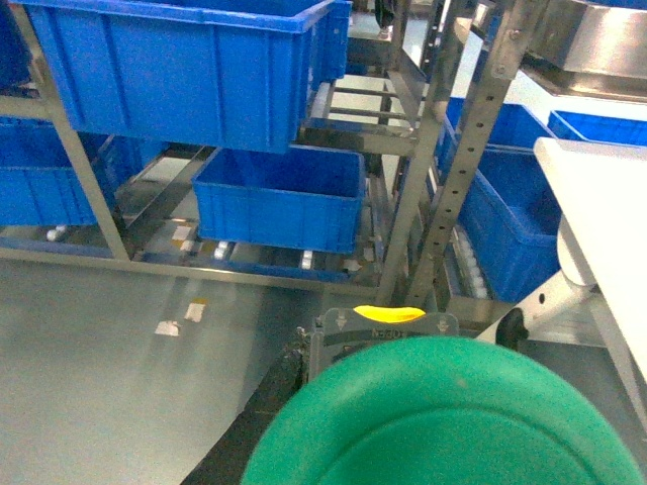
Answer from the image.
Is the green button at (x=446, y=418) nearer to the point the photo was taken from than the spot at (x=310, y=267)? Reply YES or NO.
YES.
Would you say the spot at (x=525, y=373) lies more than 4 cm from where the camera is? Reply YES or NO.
YES.
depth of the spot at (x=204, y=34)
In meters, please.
Roughly 0.477 m.
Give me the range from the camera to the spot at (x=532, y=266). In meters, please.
Roughly 0.791 m.
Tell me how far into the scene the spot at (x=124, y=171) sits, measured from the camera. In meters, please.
Roughly 1.270 m.
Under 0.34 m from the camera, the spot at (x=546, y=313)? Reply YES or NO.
NO.
